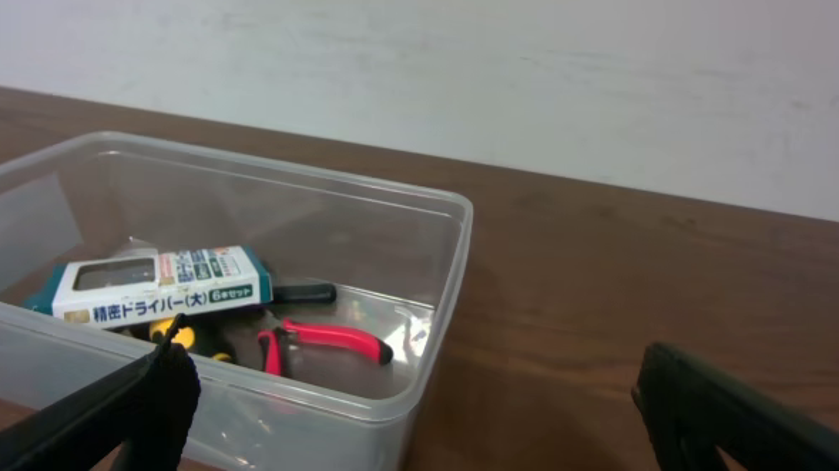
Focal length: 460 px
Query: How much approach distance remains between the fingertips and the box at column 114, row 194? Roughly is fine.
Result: Close to 28 cm.
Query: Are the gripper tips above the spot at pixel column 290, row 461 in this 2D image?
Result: Yes.
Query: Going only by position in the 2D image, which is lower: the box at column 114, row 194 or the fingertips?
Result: The fingertips are lower in the 2D image.
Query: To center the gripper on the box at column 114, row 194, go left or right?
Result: Hmm, left.
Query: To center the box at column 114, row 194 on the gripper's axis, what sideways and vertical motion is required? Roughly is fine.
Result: Move 25 cm to the left and 7 cm down.
